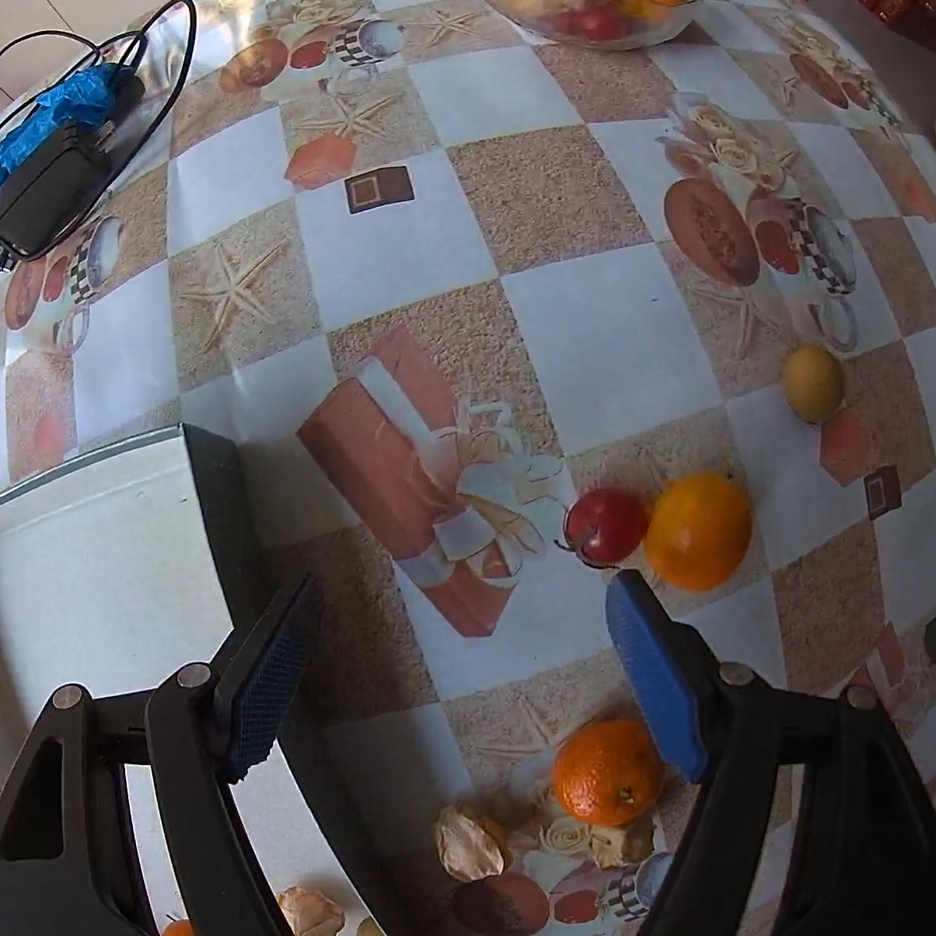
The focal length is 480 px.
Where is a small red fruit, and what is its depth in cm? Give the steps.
Position in the image: (606, 523)
Edges: (579, 557), (632, 493)
Span in the image = √((632 - 579)² + (557 - 493)²) = 83 px
Actual span ≈ 2.4 cm
Distance from the camera = focal length · actual span / span in the image = 480 · 2.4 / 83 = 13.9 cm
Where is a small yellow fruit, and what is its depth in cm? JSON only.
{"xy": [809, 372], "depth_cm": 13.3}
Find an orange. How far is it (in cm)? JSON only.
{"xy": [606, 773], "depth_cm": 11.5}
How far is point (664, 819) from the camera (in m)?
0.14
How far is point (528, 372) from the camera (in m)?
0.15
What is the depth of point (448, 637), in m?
0.15
